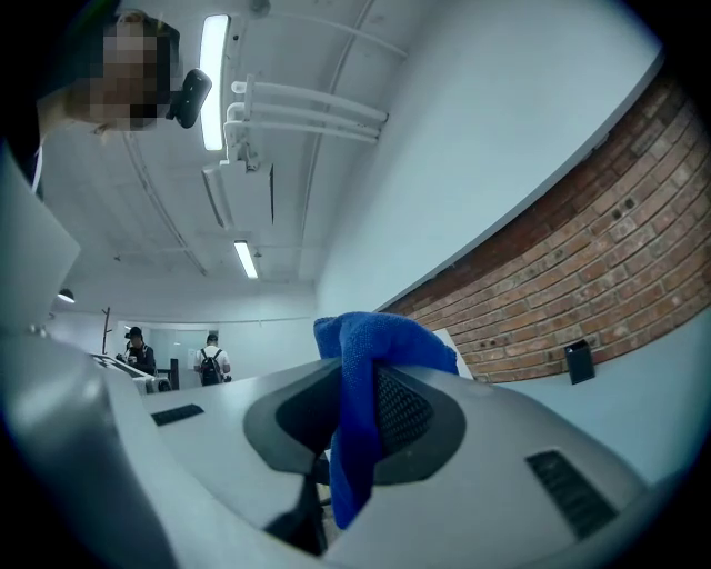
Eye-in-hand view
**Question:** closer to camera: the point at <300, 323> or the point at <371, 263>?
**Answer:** point at <371, 263>

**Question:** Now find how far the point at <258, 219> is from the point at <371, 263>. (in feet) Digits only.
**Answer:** 5.4

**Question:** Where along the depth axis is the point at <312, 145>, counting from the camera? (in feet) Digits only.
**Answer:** 5.7

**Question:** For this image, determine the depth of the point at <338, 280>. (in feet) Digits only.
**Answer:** 8.4

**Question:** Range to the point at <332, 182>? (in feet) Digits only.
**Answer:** 7.0

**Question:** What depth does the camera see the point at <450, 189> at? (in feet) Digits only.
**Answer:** 2.5

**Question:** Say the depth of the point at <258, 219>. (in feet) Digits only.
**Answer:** 6.5

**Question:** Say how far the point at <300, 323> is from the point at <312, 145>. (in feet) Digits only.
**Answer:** 12.5

